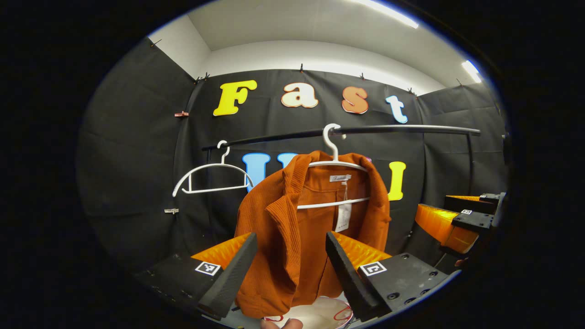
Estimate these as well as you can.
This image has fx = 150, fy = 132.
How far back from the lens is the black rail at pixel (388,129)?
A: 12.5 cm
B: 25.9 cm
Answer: B
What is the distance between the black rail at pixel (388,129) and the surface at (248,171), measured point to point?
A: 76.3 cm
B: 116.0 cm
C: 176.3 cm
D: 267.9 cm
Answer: A
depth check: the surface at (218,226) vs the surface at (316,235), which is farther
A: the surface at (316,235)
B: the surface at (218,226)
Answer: B
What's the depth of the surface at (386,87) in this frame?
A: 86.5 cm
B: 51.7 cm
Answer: A
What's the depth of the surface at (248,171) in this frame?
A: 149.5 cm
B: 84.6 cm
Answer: B
